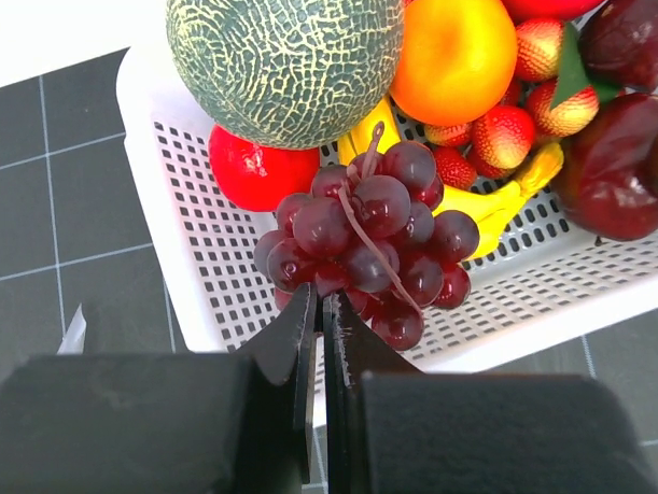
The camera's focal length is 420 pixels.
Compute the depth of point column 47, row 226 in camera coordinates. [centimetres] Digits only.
38.8
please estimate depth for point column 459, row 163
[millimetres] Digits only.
293
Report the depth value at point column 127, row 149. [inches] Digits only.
10.3
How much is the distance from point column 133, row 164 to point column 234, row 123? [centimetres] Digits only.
9.2
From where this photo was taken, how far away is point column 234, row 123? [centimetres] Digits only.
20.8
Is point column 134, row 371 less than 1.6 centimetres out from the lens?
No
